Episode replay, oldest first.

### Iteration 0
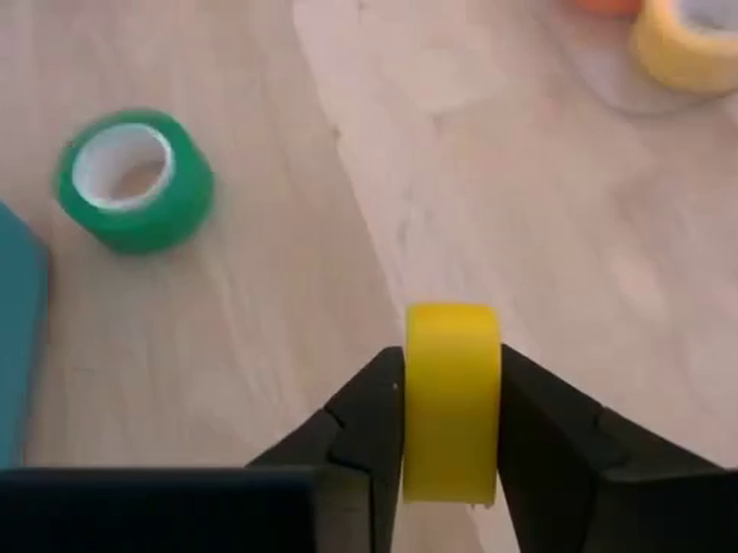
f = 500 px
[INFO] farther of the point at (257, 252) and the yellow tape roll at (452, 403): The point at (257, 252).
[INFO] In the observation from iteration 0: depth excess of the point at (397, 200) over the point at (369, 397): 15.4 centimetres.
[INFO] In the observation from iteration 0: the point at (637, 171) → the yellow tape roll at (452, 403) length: 19.2 centimetres.

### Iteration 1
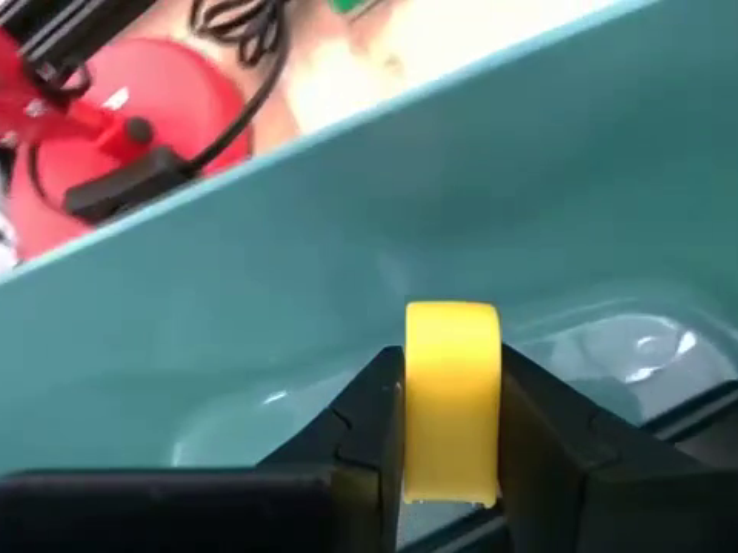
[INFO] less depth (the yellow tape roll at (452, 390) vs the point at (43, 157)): The yellow tape roll at (452, 390).
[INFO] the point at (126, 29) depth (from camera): 31.4 centimetres.
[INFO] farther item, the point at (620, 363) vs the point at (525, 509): The point at (620, 363).
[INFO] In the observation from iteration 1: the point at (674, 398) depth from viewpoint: 14.2 centimetres.
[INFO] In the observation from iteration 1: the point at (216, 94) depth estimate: 24.1 centimetres.

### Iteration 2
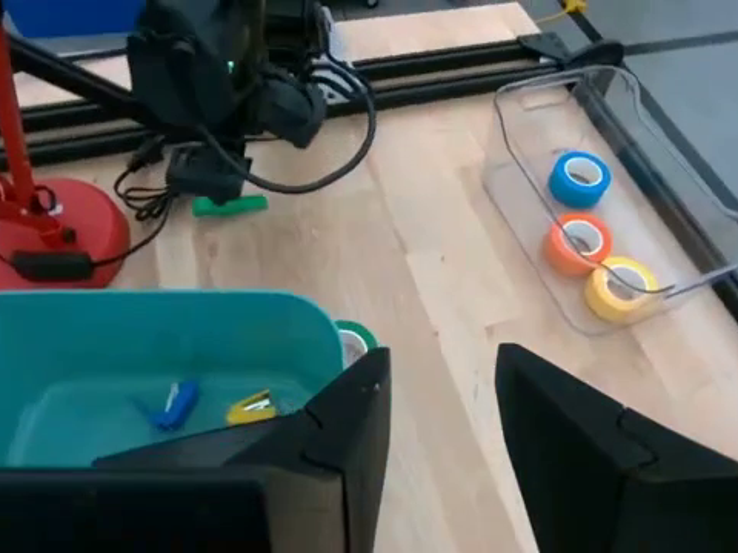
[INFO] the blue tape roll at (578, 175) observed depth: 55.1 centimetres.
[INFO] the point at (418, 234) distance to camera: 52.1 centimetres.
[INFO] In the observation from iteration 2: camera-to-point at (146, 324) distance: 36.8 centimetres.
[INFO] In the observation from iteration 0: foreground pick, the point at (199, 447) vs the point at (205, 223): The point at (199, 447).
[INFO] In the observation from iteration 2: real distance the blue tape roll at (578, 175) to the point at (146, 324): 46.3 centimetres.
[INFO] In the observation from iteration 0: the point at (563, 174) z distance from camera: 22.9 centimetres.
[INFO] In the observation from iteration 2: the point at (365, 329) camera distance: 44.4 centimetres.
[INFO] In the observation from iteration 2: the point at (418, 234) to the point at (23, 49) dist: 39.1 centimetres.
